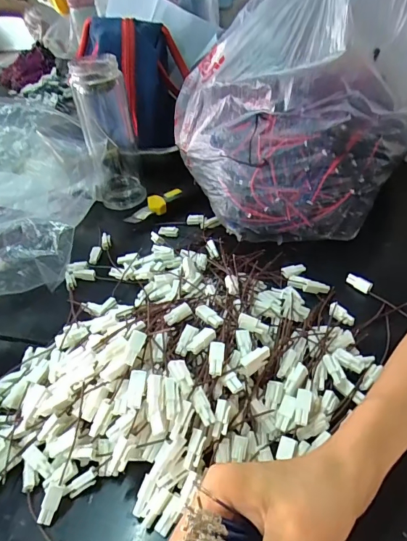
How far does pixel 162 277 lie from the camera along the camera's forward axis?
16.57 inches

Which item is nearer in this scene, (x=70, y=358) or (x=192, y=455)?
(x=192, y=455)

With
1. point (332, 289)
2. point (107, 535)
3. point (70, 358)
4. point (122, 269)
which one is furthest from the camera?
point (122, 269)

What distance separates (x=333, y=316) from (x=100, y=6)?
30.86 inches

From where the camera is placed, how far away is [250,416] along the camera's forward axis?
0.291 metres

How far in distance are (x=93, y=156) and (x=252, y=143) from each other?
0.245 metres

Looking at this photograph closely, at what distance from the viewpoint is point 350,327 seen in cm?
36.7

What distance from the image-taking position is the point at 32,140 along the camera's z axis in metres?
0.546

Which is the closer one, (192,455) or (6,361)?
(192,455)

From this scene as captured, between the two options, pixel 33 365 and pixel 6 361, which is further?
pixel 6 361

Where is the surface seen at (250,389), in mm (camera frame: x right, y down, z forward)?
(35, 90, 308)

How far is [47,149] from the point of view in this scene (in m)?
0.598

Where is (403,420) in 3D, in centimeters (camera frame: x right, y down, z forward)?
(12.6, 9.5, 25.9)

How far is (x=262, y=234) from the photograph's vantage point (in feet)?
1.546

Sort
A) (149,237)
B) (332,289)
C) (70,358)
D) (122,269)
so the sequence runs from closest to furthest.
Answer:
(70,358)
(332,289)
(122,269)
(149,237)

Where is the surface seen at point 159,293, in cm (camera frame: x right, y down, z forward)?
(-4.5, 2.4, 42.0)

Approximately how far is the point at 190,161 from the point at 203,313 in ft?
0.823

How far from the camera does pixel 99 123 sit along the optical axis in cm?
58.0

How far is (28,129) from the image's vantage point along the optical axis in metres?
0.545

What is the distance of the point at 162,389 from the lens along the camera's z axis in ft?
0.871

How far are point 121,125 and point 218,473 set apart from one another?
47.9cm

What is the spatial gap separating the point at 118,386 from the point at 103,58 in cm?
41.8

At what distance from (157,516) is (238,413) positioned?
0.083m
